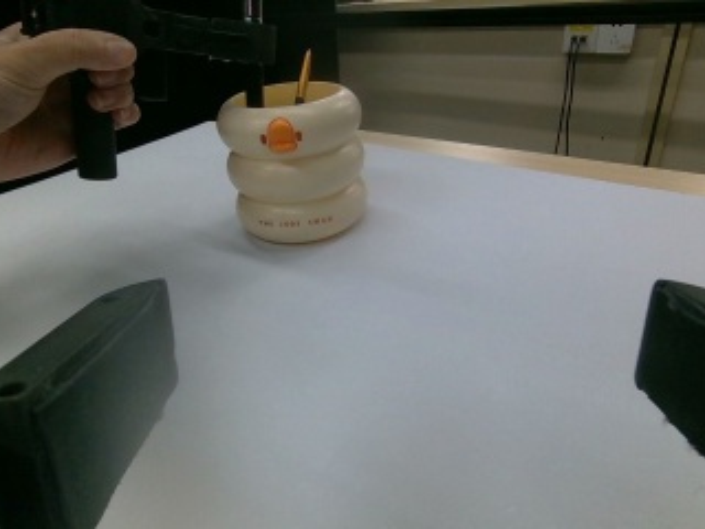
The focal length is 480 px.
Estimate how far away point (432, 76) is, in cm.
156.3
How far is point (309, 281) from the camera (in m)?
0.31
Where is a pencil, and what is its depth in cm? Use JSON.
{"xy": [307, 69], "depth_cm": 36.5}
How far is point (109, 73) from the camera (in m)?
0.28
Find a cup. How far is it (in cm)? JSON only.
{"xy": [291, 142], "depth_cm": 30.1}
